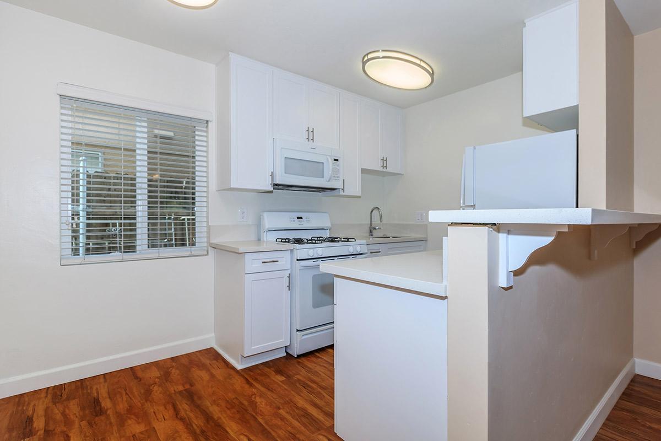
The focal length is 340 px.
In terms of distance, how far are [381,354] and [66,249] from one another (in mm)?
2249

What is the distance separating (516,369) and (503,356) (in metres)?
0.13

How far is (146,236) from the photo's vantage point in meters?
2.64

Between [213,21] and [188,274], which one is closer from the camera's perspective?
[213,21]

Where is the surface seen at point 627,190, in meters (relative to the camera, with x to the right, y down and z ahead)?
(1.98, -0.20, 2.27)

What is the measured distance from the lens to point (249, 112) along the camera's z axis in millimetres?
2781

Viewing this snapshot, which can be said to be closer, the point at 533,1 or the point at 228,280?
the point at 533,1

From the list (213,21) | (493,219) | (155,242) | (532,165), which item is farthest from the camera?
(155,242)

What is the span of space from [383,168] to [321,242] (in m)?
1.41

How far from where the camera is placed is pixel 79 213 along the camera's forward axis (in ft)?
7.72

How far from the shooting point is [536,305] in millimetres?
1207

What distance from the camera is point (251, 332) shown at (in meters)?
2.48

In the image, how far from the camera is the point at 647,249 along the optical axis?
247 centimetres

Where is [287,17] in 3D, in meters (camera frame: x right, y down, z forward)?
(-0.28, -1.32, 2.21)

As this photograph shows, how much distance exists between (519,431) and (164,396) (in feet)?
6.40

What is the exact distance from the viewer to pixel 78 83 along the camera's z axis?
2342 mm

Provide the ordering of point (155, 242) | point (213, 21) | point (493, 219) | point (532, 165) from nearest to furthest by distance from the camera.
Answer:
point (493, 219) < point (532, 165) < point (213, 21) < point (155, 242)

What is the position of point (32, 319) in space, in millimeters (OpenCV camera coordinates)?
(-1925, 638, 2193)

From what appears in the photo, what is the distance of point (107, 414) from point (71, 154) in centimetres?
168

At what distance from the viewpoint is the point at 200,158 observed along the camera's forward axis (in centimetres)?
290

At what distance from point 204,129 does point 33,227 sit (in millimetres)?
1376

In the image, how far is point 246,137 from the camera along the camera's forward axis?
2768 mm
